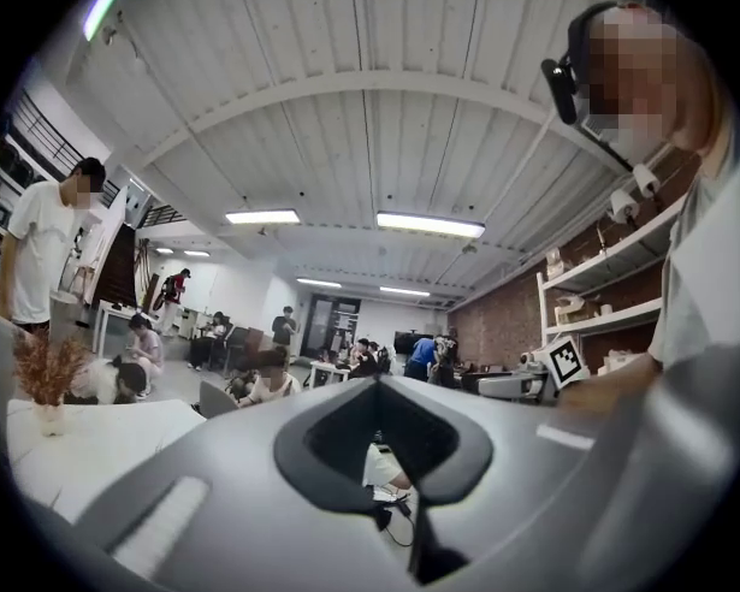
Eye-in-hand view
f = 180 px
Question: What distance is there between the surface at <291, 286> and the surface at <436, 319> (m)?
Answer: 4.067 metres.

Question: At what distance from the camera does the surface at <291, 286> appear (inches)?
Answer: 186.2 inches.

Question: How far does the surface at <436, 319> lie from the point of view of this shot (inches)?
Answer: 190.9 inches.

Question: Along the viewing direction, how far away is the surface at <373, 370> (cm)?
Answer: 315.3 centimetres.

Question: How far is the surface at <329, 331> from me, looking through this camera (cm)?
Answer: 458.9 centimetres.

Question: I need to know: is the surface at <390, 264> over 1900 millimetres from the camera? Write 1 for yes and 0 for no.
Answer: 1

